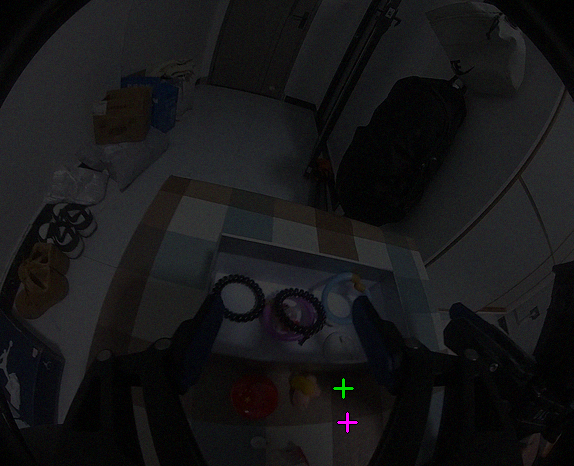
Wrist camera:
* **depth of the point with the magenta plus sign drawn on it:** 16 cm
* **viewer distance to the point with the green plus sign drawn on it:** 18 cm
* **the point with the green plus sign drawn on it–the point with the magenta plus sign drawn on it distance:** 4 cm
